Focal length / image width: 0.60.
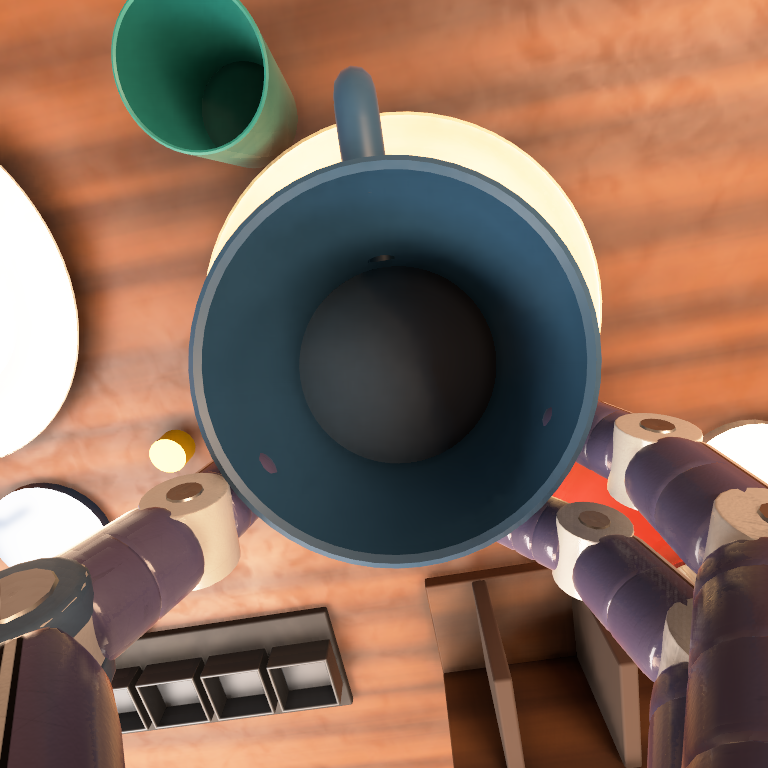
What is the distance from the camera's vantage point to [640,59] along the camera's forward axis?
0.287m

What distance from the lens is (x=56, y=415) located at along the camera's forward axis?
367mm

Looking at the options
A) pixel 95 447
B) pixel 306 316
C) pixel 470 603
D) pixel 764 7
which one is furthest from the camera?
pixel 470 603

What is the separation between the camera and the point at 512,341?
0.527 feet

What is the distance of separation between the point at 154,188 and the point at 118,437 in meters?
0.191

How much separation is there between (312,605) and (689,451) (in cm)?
40.0

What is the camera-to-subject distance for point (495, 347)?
0.188 metres

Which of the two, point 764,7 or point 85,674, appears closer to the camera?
point 85,674

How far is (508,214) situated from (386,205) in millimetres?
34

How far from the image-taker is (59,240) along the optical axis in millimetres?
326

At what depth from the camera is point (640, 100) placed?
293 mm

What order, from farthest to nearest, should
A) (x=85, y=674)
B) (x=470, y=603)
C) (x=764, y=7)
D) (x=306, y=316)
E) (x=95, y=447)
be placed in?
(x=470, y=603) > (x=95, y=447) > (x=764, y=7) > (x=306, y=316) > (x=85, y=674)

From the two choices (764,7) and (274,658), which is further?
(274,658)

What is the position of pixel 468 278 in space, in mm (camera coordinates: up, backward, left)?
(38, -169, -30)

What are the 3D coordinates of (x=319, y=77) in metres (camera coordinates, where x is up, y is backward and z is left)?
(0.190, -0.293, 0.040)

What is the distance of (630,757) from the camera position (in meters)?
0.325

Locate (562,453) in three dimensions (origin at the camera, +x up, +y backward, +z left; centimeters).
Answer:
(-1.5, -10.2, -3.9)

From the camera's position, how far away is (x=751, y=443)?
35.5 cm

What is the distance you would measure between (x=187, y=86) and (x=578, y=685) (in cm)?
51.5

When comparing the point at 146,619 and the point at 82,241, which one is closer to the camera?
the point at 146,619

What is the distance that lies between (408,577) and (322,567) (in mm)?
75

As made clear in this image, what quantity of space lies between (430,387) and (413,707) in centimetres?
40.9

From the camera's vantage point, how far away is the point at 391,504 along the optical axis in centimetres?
13.9
